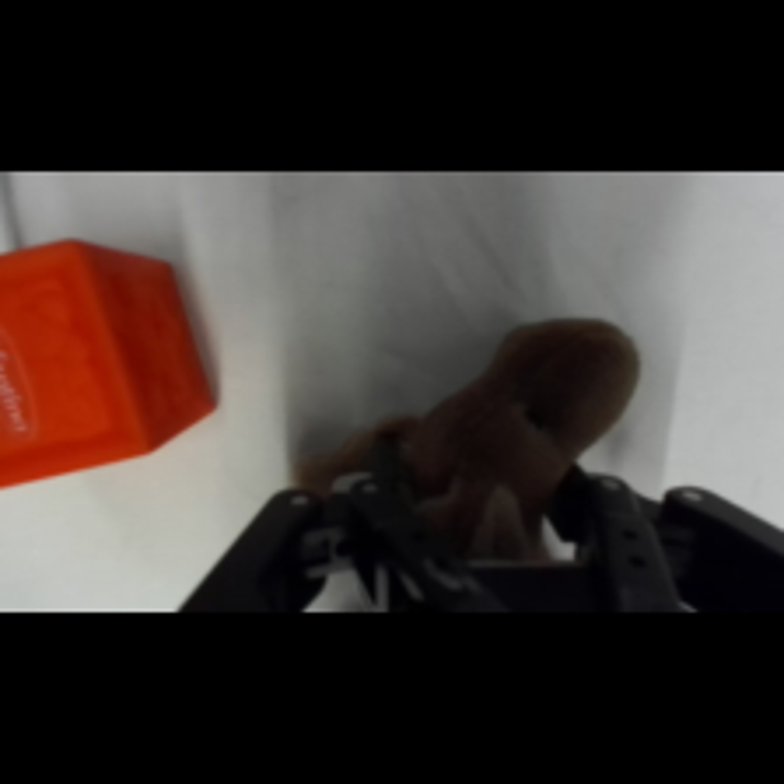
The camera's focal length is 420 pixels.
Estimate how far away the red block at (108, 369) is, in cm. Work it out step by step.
Physical size ~ 5.3 cm
Edges: (108, 250), (108, 463)
Size in pixels = 463 - 250 = 213 px
Depth = focal length * physical size / size in pixels = 420 * 5.3 / 213 = 10.5 cm
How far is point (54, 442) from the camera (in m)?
0.10
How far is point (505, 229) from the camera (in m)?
0.15
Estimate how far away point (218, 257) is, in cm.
14.4
